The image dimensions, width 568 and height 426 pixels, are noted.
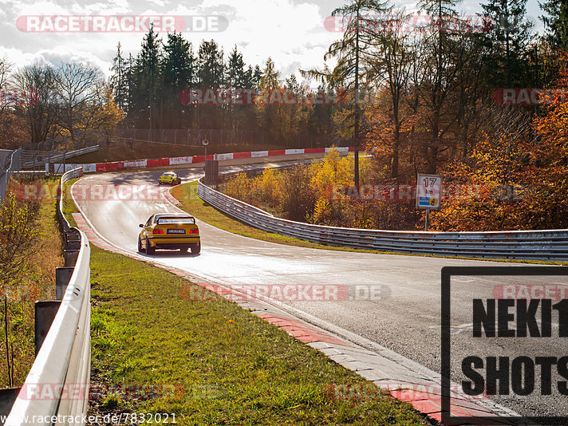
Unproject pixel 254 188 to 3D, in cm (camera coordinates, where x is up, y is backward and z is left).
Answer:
(243, -4883, 290)

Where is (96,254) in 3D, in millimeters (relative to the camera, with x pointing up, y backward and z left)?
(-1529, -17842, 6827)

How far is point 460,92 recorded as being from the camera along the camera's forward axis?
42.0 meters

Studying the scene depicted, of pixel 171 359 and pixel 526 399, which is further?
pixel 171 359

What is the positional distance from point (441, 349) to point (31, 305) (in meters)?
5.51

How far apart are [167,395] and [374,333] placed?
3.18 m

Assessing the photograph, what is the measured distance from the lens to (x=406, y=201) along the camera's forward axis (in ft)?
130

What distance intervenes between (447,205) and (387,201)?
1103cm

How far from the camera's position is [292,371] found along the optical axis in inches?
184

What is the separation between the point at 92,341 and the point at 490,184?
2386 cm

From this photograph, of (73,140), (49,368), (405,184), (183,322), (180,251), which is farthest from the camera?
(73,140)

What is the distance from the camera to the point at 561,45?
111 ft

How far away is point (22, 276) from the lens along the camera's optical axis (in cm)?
960

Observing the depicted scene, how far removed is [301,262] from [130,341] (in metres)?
9.25

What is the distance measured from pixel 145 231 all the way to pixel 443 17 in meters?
31.2

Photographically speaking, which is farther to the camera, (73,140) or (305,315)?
(73,140)

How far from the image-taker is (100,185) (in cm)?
4604

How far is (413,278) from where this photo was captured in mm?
10819

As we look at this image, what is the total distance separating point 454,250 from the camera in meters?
19.5

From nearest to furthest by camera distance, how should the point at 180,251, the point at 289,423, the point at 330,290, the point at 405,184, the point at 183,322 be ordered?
the point at 289,423 → the point at 183,322 → the point at 330,290 → the point at 180,251 → the point at 405,184

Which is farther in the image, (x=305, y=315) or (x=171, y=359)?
(x=305, y=315)

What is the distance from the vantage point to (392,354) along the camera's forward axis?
5541 millimetres

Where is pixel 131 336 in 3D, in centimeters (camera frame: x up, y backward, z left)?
(-152, -603, 188)
